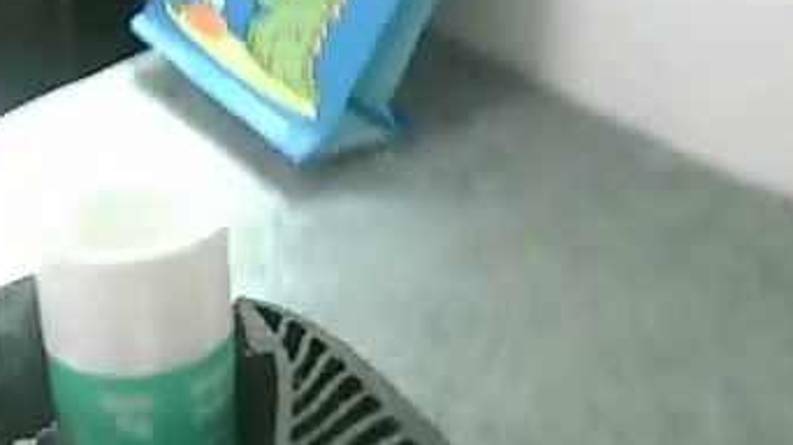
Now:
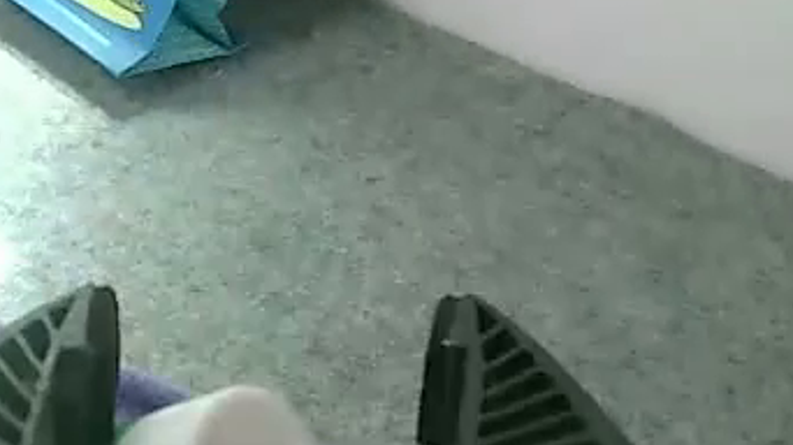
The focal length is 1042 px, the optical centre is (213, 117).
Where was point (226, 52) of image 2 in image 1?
[395, 138]
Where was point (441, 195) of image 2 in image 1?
[603, 287]
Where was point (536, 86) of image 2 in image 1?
[699, 176]
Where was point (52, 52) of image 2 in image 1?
[229, 132]
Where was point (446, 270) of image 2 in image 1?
[606, 365]
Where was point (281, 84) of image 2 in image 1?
[445, 168]
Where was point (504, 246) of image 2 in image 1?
[665, 342]
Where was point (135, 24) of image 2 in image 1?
[310, 111]
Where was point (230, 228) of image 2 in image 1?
[400, 313]
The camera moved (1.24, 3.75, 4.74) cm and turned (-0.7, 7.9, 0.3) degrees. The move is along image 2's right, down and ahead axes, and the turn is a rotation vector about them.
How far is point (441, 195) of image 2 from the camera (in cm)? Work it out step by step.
Same point in image 1: (603, 287)
Lens distortion: small
Corrected for the turn = (603, 287) rotated by (0.7, -7.9, -0.3) degrees = (447, 266)
Shift in y = 266 - 195 = 71 px
Pixels from centre = 266 - 117 = 149 px
Depth = (focal length × move down - pixels from centre × move ahead) / shift = (1042 × 3.75 - 149 × 4.74) / 71 = (3907.5 - 706.26) / 71 = 3201.24 / 71 = 45.1 cm
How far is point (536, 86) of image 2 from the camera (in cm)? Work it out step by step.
Same point in image 1: (699, 176)
Lens distortion: small
Corrected for the turn = (699, 176) rotated by (0.7, -7.9, -0.3) degrees = (534, 158)
Shift in y = 158 - 86 = 72 px
Pixels from centre = 158 - 117 = 41 px
Depth = (focal length × move down - pixels from centre × move ahead) / shift = (1042 × 3.75 - 41 × 4.74) / 72 = (3907.5 - 194.34) / 72 = 3713.16 / 72 = 51.6 cm
